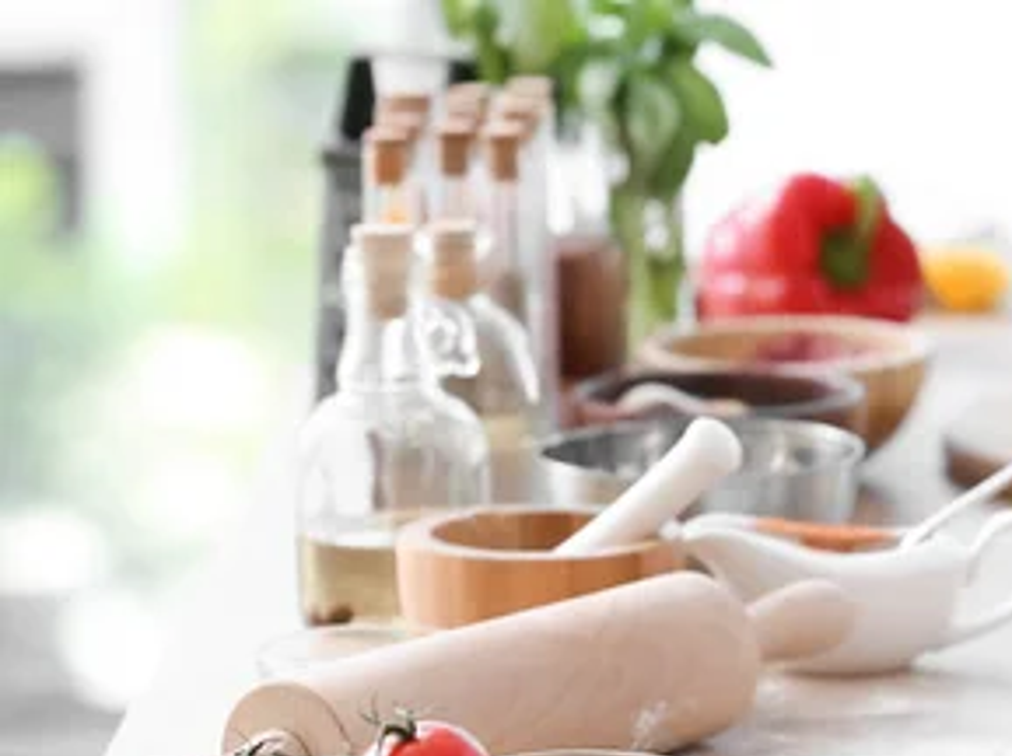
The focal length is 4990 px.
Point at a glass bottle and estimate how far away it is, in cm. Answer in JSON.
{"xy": [379, 442], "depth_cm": 211.6}
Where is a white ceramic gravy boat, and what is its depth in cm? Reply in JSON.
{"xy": [880, 586], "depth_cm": 208.5}
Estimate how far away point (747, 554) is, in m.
2.072
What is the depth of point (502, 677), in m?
1.877
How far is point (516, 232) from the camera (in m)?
2.429
